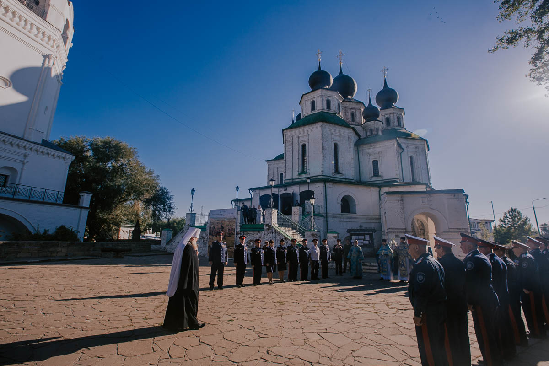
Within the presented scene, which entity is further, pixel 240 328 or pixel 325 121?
pixel 325 121

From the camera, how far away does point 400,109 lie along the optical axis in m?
34.8

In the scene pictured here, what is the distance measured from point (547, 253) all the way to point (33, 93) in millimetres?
28576

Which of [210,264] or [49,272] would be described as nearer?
[49,272]

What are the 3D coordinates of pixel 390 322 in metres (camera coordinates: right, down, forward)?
(2.29, 2.75, 4.96)

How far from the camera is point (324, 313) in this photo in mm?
5414

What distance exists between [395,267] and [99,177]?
1040 inches

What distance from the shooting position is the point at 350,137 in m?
29.3

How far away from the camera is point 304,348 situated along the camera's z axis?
12.0 ft

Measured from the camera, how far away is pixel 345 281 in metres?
10.4

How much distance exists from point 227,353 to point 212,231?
16130 millimetres

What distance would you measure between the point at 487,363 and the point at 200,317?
15.4 feet

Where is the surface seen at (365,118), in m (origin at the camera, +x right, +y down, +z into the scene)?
(12.99, -9.26, 35.94)

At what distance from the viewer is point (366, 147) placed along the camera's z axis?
30328mm

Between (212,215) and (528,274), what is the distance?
17.5m

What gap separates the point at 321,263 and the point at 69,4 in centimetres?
2963

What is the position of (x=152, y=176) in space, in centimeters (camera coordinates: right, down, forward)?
(-1425, -72, 2925)

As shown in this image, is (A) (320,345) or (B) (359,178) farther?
(B) (359,178)

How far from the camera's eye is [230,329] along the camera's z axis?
434cm

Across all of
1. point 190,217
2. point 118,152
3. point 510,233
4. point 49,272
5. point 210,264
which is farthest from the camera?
point 510,233

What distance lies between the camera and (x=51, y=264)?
1166 cm

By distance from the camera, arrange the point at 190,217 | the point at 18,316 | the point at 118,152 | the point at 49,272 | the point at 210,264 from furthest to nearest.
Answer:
the point at 118,152, the point at 190,217, the point at 210,264, the point at 49,272, the point at 18,316

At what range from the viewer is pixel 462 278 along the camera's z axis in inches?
138
